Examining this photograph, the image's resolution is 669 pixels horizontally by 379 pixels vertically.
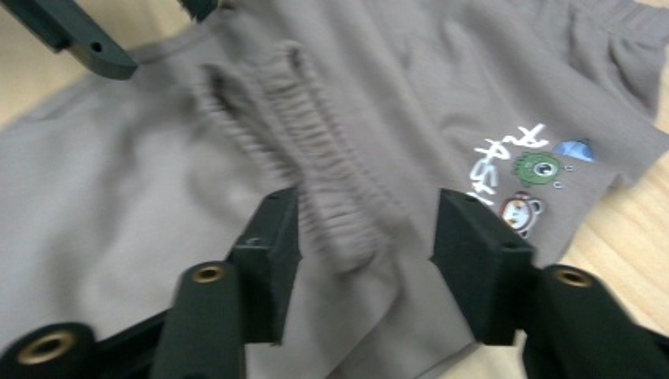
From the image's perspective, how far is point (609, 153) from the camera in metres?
0.169

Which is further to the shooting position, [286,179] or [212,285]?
[286,179]

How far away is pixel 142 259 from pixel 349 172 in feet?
0.313

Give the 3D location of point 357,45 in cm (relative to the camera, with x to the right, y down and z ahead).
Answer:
(1.4, -8.4, 19.9)

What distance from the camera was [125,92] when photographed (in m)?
0.187

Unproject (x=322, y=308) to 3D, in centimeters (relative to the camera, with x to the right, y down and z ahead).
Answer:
(-0.4, 4.4, 12.5)

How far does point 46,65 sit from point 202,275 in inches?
8.31

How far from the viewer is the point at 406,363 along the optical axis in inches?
4.43

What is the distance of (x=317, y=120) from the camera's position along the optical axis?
174 millimetres

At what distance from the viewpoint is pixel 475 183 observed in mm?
161

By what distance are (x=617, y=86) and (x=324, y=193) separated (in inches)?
7.03

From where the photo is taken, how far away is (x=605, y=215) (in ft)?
0.550

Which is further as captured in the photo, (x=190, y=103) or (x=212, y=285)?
(x=190, y=103)

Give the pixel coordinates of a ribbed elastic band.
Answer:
[316,190]

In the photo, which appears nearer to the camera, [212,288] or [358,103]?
[212,288]

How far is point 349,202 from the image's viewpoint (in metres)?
0.158

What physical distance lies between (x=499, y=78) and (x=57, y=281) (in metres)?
0.231

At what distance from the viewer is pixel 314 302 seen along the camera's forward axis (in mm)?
126
